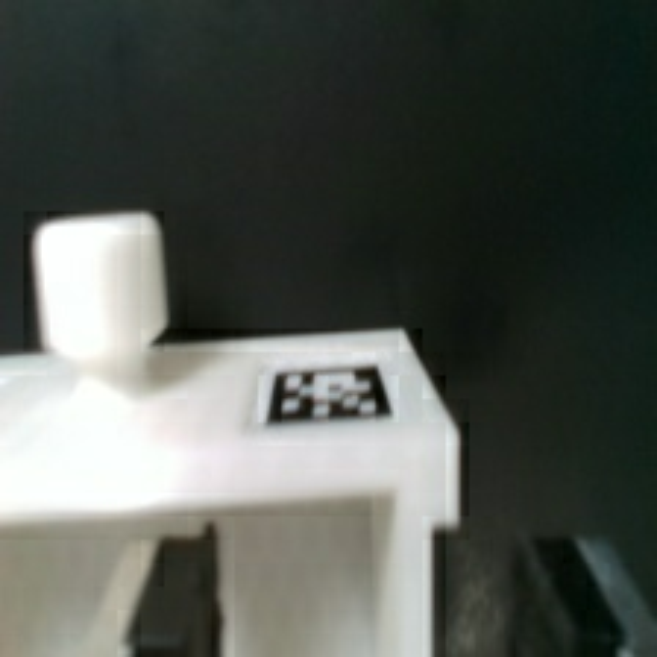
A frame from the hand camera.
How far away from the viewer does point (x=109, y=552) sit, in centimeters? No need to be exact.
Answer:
11 cm
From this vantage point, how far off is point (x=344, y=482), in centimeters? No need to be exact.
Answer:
7 cm
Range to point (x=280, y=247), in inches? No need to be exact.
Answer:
4 in
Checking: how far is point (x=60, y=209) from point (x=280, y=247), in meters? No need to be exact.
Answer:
0.05 m
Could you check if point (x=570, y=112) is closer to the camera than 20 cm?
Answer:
yes
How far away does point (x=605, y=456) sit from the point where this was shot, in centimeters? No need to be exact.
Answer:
11 cm
